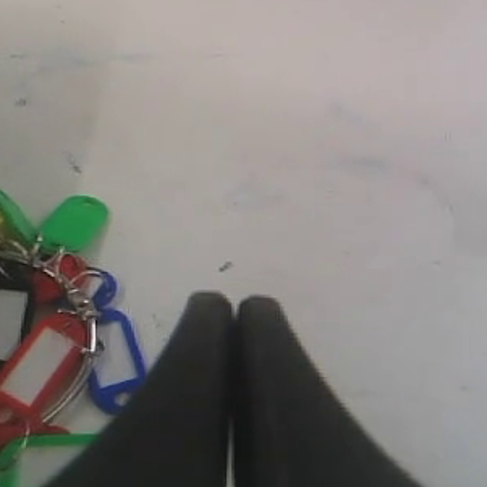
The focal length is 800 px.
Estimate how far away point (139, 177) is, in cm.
40.5
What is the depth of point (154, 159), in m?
0.42
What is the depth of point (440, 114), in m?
0.46
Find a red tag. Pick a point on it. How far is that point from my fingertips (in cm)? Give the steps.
Where the fingertips would meet: pixel (231, 354), depth ≈ 12.0 cm
Red tag: pixel (39, 368), depth ≈ 29.9 cm
Ahead = object depth - fingertip depth = 29.9 - 12.0 = 17.9 cm
Right of the fingertips ≈ -7.2 cm
Down from the fingertips ≈ 5.2 cm
Total distance = √(ahead² + right² + down²) = √(17.9² + (-7.2)² + 5.2²) = 20.0 cm
